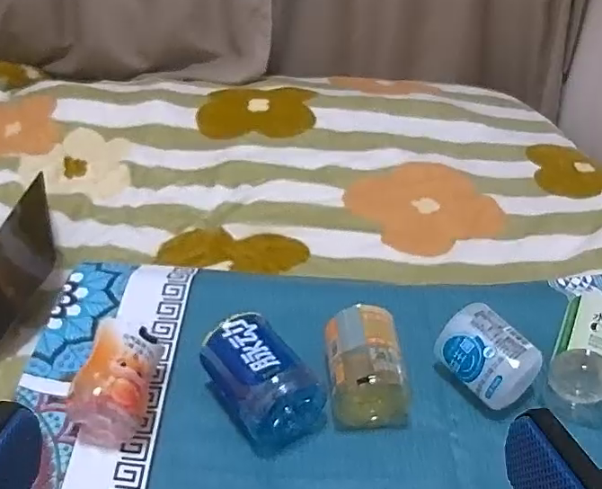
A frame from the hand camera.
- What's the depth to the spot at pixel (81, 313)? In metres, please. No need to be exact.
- Close to 0.50 m.
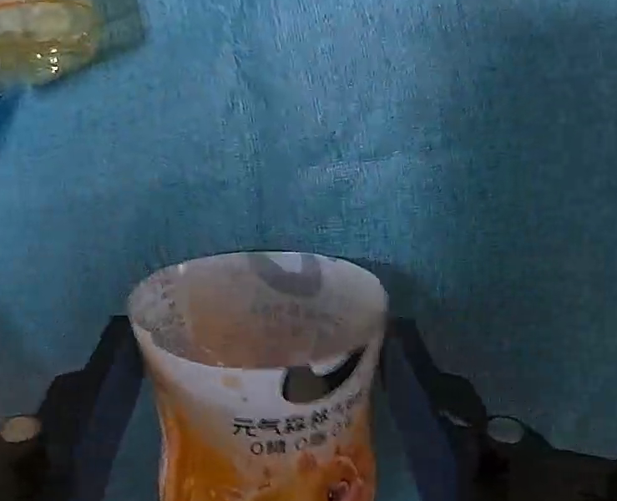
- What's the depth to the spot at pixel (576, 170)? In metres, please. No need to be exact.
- Close to 0.11 m.
